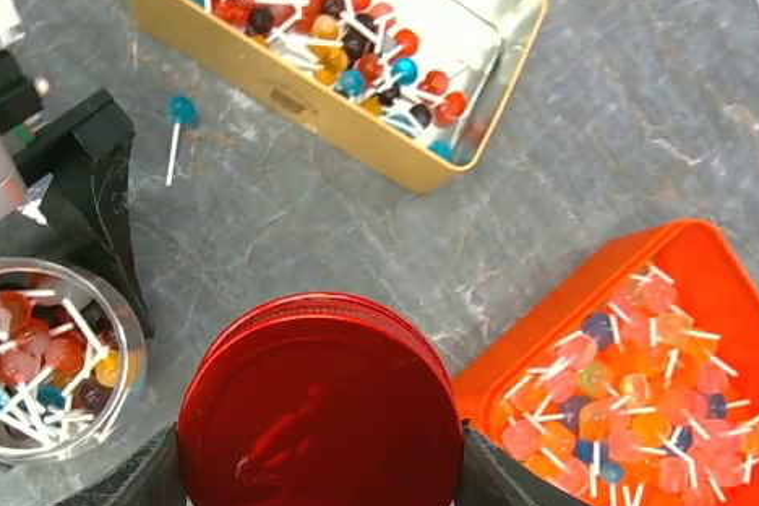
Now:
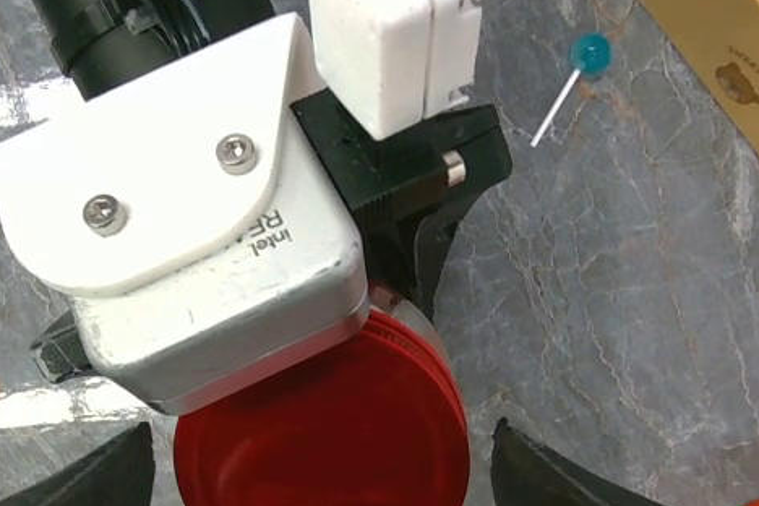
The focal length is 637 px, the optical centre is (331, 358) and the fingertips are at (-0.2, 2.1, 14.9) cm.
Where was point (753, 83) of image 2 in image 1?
[293, 98]
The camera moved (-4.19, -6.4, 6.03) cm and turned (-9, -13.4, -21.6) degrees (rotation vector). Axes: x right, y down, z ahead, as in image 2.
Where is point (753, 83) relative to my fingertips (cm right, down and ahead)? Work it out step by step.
Same point in image 1: (293, 98)
Lens distortion: small
Without the rotation = (293, 98) rotated by (9, 13.4, 21.6) degrees = (574, -3)
Shift in x = 574 − 753 = -179 px
Pixels from centre = 574 − 331 = 243 px
Depth = (focal length × move right − pixels from centre × move ahead) / shift = (637 × (-4.19) − 243 × 6.03) / (-179) = (-2669.03 − 1465.29) / (-179) = -4134.32 / (-179) = 23.1 cm
Right of the camera ≈ 15.5 cm
Down from the camera ≈ -10.1 cm
From the fingertips = (right, down, depth) − fingertips = (15.5, -10.1, 23.1) − (-0.2, 2.1, 14.9) = (15.7, -12.2, 8.2) cm
Is that point where the fingertips would close? no
